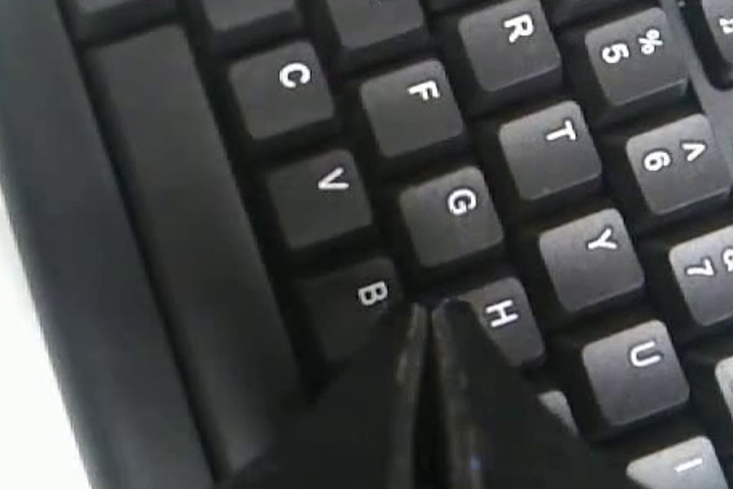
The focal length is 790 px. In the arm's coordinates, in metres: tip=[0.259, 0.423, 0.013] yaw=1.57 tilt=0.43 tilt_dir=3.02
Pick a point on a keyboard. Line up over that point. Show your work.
Keyboard: pixel (314, 79)
Spot straight below the gripper: (426, 395)
Gap right in the image ≈ -0.019 m
Gap up in the image ≈ 0.050 m
Image right, in the arm's axes = (cos(yaw), sin(yaw)) = (cos(1.57), sin(1.57)) = (0.001, 1.000)
Image up, in the arm's axes = (-sin(yaw), cos(yaw)) = (-1.000, 0.001)
Move = gap right × image right + gap up × image up = -0.019 × (0.001, 1.000) + 0.050 × (-1.000, 0.001) = (-0.050, -0.019) m
New position = tip + move = (0.259, 0.423) + (-0.050, -0.019) = (0.209, 0.404) m
Distance to move = √((-0.050)² + (-0.019)²) = 0.053 m
Lined up before the move (within 0.02 m)? 0.053 ≥ 0.02, so no
